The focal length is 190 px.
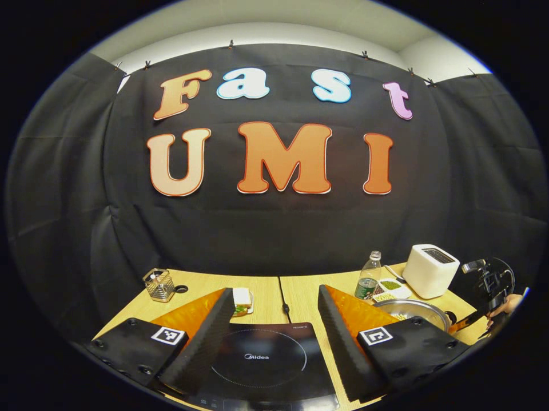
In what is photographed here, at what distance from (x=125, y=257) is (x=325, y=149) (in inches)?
44.58

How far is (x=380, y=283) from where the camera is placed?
56.3 cm

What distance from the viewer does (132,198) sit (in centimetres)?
72.4

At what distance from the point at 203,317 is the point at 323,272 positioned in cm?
78.8

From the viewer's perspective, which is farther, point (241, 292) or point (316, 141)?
point (316, 141)

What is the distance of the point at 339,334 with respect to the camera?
69 mm

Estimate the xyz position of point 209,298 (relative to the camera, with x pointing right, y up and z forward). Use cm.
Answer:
(-4.8, -7.8, 11.3)

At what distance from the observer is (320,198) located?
2.379 ft

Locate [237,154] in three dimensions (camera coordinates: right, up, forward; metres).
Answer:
(-0.147, 0.231, 0.696)

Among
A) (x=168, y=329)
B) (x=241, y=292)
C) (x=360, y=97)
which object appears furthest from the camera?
(x=360, y=97)

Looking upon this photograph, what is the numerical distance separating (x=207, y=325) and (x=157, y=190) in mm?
824

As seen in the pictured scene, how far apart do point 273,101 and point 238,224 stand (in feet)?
2.06

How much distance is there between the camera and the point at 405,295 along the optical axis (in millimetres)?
456

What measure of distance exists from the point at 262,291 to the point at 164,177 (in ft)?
2.24

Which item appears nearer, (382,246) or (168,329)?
(168,329)

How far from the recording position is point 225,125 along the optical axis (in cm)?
68.7

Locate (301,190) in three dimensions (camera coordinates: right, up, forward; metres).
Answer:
(0.105, 0.068, 0.715)

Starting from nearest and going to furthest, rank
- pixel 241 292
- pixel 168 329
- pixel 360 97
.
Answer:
pixel 168 329
pixel 241 292
pixel 360 97

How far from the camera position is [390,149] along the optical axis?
2.253ft

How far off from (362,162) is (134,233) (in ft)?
3.82

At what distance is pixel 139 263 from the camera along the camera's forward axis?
73.3 cm

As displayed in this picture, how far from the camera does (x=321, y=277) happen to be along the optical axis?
70.2 cm
